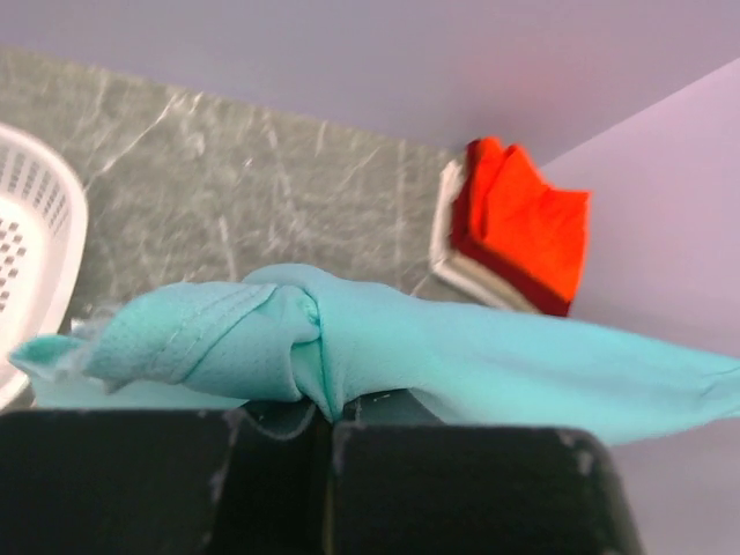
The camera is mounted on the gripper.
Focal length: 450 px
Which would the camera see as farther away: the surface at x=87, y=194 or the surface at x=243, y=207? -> the surface at x=243, y=207
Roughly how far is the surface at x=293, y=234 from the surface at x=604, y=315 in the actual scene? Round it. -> 0.61 meters
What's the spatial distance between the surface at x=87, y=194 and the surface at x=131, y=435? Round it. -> 0.51 meters
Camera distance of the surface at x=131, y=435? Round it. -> 0.03 meters
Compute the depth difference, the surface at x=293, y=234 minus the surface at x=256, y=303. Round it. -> 0.47 meters
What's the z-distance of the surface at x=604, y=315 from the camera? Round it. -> 0.84 meters
